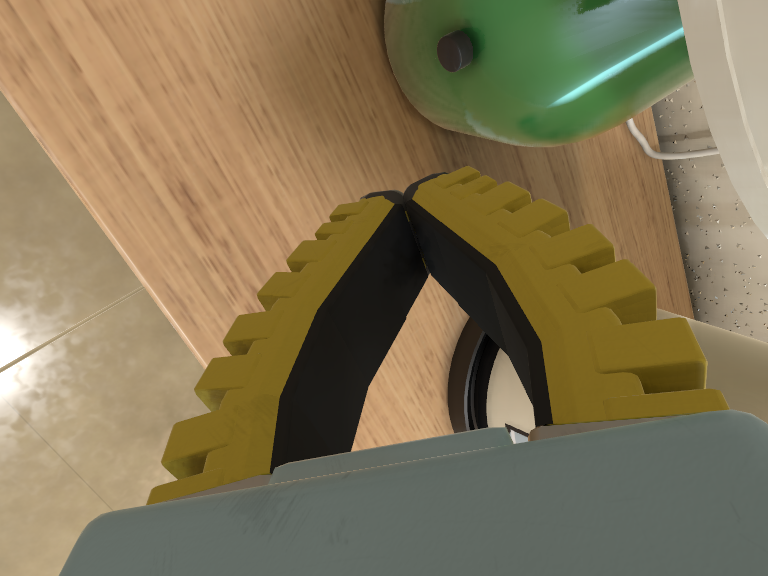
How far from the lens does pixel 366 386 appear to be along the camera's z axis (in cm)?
11.5

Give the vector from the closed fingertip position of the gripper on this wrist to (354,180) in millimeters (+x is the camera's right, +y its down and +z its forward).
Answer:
(-28, -52, 170)

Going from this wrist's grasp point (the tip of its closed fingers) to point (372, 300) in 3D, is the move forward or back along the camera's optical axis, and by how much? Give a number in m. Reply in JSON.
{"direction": "back", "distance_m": 0.023}

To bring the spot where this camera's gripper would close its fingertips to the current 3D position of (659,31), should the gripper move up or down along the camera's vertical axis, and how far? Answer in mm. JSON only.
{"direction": "up", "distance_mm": 82}

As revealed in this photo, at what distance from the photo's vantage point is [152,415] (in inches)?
40.68

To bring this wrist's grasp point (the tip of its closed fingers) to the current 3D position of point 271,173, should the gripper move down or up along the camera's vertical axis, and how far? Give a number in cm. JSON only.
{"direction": "up", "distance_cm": 5.0}

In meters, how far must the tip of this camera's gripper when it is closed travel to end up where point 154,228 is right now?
0.175

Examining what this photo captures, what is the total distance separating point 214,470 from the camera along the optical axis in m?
0.075

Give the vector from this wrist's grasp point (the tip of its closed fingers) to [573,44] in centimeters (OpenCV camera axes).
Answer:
(6.9, -8.4, 6.2)

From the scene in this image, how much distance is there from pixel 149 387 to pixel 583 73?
1040 mm

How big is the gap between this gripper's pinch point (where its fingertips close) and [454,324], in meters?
0.238

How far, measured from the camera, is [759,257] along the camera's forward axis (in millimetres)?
458

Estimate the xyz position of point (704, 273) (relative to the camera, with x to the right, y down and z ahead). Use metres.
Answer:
(0.337, -0.015, 0.513)

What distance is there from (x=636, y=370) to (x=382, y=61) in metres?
0.288

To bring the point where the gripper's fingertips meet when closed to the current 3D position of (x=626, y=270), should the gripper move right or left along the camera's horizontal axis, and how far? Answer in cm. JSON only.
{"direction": "right", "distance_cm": 2.9}

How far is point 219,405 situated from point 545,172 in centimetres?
35.8

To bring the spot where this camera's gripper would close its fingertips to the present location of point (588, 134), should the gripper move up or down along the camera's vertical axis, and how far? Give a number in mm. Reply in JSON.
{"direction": "up", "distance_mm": 64}

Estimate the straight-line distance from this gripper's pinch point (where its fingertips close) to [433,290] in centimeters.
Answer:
21.7

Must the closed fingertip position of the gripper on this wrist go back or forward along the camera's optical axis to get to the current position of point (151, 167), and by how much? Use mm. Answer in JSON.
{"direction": "forward", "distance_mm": 112}

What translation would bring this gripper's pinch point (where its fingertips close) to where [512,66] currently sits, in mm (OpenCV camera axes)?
(48, -83, 80)
